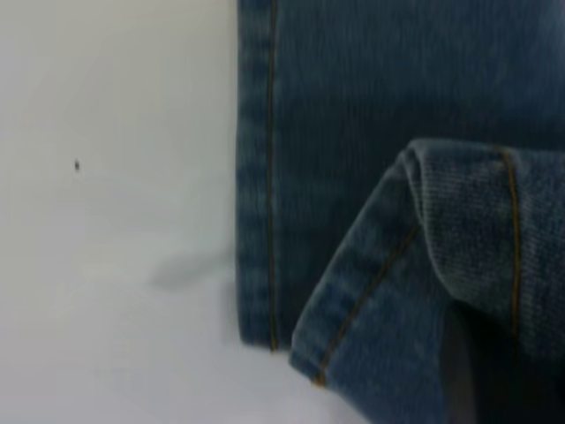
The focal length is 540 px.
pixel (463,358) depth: 10.9 centimeters.
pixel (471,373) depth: 9.9 centimeters.
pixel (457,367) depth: 11.4 centimeters.
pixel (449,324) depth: 12.4 centimeters.
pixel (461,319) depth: 11.7 centimeters.
